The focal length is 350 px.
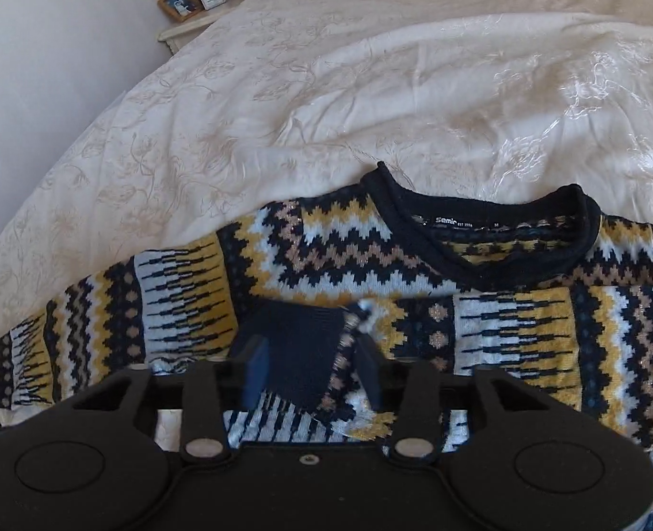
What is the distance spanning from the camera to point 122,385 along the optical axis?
0.077 metres

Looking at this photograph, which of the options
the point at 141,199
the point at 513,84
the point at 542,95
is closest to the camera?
the point at 542,95

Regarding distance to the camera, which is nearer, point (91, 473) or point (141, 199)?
point (91, 473)

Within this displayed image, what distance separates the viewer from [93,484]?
0.040 metres

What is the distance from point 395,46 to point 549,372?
0.490m

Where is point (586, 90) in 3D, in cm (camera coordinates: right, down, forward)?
(31.8, -20.8, 30.4)

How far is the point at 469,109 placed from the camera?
13.66 inches

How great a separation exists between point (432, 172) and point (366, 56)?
290 mm

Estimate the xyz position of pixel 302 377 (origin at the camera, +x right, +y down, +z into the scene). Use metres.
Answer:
(-0.016, 0.075, 0.230)

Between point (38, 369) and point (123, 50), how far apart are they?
1554 mm

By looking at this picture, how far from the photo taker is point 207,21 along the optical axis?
1211mm

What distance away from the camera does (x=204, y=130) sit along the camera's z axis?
46.5cm

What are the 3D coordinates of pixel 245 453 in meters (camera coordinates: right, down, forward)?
(-0.014, 0.033, 0.056)

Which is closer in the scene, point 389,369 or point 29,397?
point 389,369

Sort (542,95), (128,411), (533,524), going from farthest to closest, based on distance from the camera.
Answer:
(542,95) > (128,411) > (533,524)

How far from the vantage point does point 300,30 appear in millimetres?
612

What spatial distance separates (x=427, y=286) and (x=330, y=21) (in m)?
0.635

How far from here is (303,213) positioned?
302 millimetres

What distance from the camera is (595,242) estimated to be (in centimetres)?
22.4

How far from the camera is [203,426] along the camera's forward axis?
6.2 cm

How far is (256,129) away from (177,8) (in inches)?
60.89

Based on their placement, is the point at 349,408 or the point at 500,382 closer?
the point at 500,382

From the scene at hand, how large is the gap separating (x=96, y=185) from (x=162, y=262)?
27.2cm
